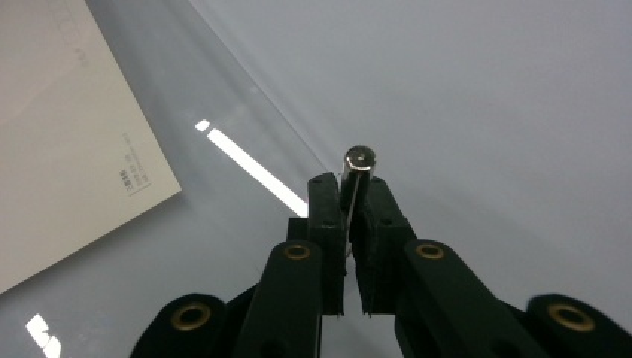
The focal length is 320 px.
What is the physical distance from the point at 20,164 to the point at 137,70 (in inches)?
2.77

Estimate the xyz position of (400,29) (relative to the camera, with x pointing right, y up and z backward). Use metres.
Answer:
(0.051, 0.090, -0.192)

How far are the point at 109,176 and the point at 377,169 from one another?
0.12 metres

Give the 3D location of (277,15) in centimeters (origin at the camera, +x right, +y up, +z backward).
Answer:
(-2.2, 10.0, -19.6)

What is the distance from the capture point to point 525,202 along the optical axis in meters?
0.14

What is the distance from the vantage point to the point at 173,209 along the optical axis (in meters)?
0.14

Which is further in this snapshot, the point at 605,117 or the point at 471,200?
the point at 605,117

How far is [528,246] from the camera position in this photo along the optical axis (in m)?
0.13

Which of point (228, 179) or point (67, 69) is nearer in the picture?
point (228, 179)

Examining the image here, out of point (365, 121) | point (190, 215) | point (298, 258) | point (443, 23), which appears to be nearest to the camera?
point (298, 258)

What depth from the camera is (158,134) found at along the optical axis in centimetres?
15.4

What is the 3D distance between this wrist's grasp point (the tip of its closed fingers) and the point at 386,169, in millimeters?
43

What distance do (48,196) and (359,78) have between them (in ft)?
0.51

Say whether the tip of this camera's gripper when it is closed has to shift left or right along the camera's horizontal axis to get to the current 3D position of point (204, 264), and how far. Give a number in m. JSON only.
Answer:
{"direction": "left", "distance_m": 0.052}

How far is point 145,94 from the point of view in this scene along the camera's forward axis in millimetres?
166

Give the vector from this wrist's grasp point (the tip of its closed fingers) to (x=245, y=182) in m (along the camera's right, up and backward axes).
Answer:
(-0.039, 0.007, -0.029)

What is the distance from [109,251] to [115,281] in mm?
13

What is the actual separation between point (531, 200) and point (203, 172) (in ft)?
0.47

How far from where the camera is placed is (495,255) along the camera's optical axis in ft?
0.42

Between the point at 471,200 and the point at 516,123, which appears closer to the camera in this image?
the point at 471,200

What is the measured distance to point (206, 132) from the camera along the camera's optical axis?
6.09 inches

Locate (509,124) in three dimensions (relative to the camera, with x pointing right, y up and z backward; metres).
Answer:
(0.096, 0.027, -0.158)

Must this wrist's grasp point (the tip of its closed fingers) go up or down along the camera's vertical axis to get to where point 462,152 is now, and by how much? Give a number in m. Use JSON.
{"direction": "up", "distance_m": 0.021}

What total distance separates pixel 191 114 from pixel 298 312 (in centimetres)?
13.2

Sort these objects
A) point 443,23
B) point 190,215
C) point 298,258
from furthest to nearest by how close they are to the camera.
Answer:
point 443,23
point 190,215
point 298,258

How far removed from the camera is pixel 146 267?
124mm

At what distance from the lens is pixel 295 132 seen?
15.5cm
